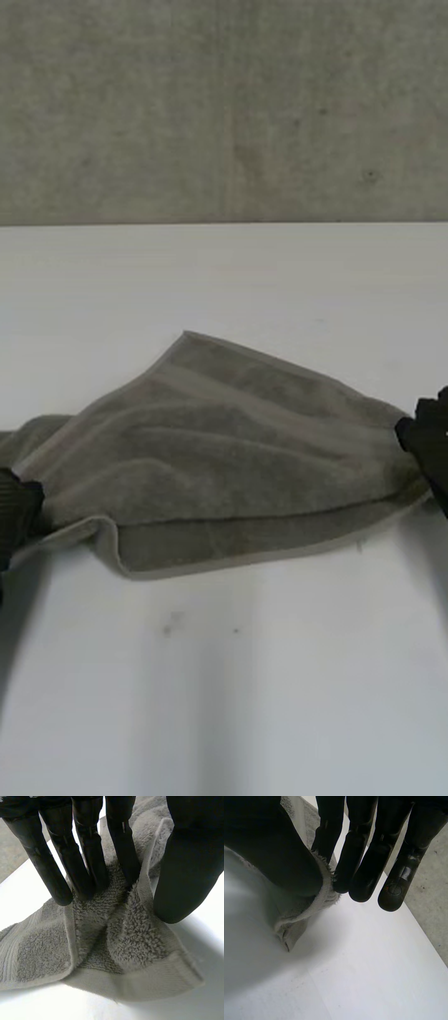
The point at 10,865 — depth? Roughly 66.8 centimeters.
From where this photo was taken, how far away is the point at 12,851? Close to 65.2 centimeters.
quick q: the point at 31,873 under 100 centimeters from the cam? (yes/no) Yes.
